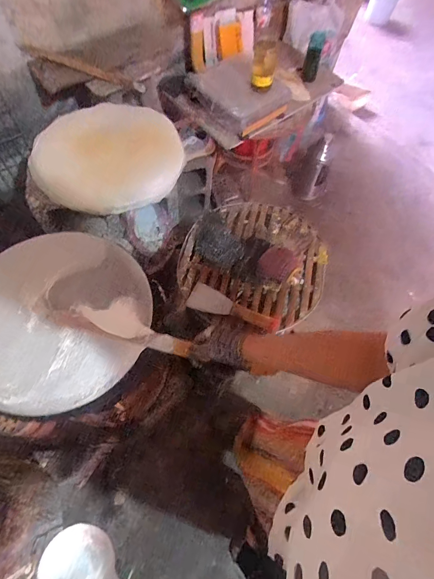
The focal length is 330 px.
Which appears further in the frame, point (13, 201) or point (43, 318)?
point (13, 201)

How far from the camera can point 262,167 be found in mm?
1708

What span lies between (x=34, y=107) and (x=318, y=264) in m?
1.164

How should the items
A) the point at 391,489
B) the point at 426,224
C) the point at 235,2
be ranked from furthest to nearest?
the point at 426,224 → the point at 235,2 → the point at 391,489

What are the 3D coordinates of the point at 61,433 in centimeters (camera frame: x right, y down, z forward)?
(-48.2, 44.6, 101.9)

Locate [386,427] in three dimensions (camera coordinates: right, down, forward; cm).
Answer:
(14.6, 11.9, 28.5)

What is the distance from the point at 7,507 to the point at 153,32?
1.697 metres

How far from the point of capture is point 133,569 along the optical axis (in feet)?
3.936

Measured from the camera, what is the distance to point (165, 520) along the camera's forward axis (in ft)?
4.152

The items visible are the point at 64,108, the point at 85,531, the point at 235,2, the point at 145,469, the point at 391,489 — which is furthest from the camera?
the point at 235,2

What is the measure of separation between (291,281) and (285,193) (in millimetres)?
1271

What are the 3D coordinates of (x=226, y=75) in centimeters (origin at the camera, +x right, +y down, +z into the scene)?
(3.8, -81.3, 125.3)

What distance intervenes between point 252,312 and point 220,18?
1254 mm

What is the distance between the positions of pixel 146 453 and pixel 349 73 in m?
2.480

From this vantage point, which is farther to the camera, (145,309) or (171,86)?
(171,86)

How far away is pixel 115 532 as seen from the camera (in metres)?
1.279

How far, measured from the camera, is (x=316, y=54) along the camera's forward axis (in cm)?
148.0

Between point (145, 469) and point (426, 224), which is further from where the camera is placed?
point (426, 224)

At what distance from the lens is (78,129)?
84.5cm

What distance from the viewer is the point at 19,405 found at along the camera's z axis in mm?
593

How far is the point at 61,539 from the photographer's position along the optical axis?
46.3cm

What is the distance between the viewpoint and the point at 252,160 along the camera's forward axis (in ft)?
5.310

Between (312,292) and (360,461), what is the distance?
58.8cm
